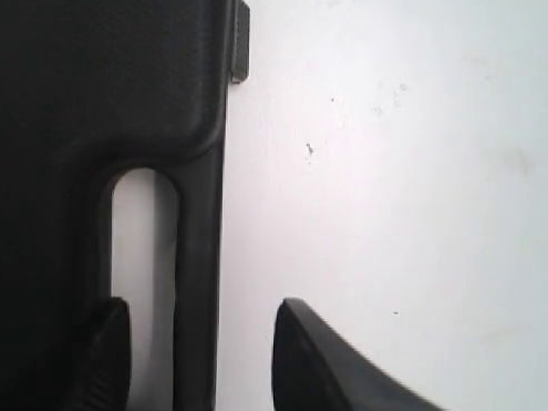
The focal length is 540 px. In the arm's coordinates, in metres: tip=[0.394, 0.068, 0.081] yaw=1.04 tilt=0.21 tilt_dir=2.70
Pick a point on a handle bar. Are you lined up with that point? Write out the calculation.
Handle bar: at (198, 225)
Where the gripper would land: (200, 291)
Error right in the picture ~ -0.001 m
Error up in the picture ~ 0.021 m
Picture right, in the arm's axes = (cos(yaw), sin(yaw)) = (cos(1.04), sin(1.04)) = (0.506, 0.862)
Picture up, in the arm's axes = (-sin(yaw), cos(yaw)) = (-0.862, 0.506)
Move = error right * picture right + error up * picture up = -0.001 * (0.506, 0.862) + 0.021 * (-0.862, 0.506) = (-0.019, 0.010) m
Goal = tip + move = (0.394, 0.068) + (-0.019, 0.010) = (0.375, 0.078) m
Length of the move = sqrt((-0.019)**2 + 0.010**2) = 0.021 m
Lined up (within 0.02 m)? 0.021 >= 0.02, so no
